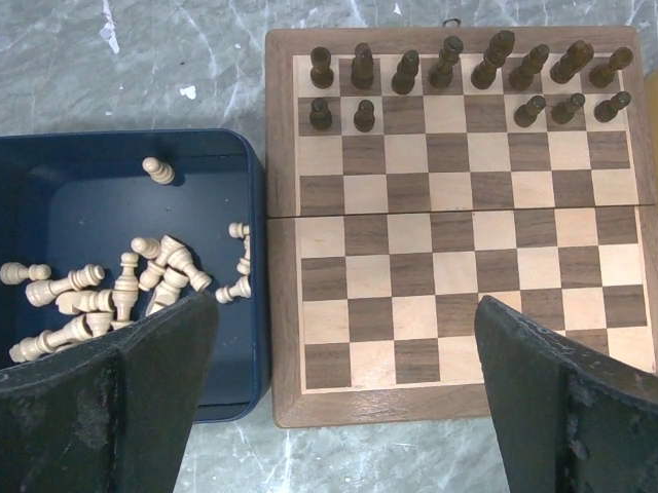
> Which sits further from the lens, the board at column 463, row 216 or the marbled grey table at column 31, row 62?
The marbled grey table.
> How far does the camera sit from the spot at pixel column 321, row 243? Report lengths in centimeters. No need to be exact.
~31 cm.
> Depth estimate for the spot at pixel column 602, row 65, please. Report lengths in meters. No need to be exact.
~0.31 m.
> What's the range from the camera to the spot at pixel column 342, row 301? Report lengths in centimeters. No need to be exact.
~31 cm.
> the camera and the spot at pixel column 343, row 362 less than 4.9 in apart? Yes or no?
No.
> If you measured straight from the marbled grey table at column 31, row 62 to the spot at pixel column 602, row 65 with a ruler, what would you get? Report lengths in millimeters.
~436 mm.
